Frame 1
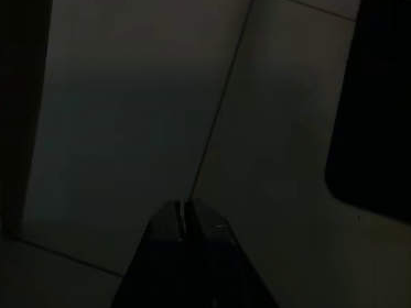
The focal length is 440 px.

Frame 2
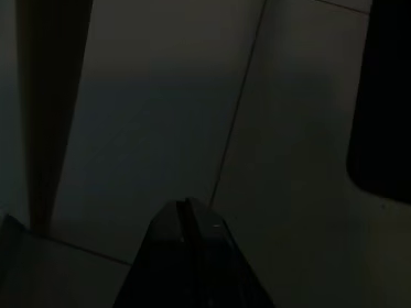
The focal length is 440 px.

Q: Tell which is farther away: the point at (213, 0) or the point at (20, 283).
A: point at (213, 0)
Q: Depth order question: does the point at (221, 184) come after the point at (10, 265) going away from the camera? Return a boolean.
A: true
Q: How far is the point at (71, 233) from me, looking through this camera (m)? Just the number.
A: 0.627
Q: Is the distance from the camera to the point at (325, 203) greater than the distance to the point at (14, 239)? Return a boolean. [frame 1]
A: true
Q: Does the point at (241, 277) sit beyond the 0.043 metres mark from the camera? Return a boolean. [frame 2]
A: true
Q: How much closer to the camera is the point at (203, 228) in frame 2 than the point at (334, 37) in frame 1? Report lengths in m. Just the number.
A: 0.761
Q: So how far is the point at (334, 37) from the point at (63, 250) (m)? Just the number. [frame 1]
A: 0.605
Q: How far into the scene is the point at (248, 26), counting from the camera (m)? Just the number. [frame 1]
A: 0.817
